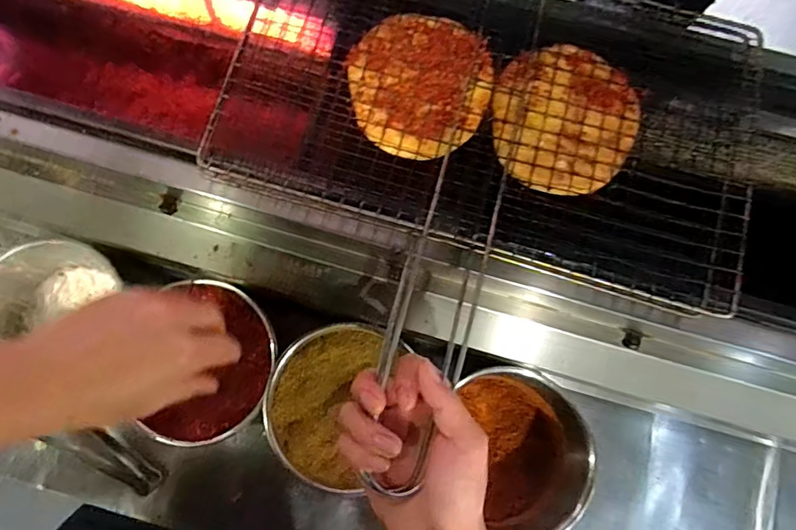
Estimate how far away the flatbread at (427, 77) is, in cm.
39.8
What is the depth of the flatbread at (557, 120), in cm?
39.2
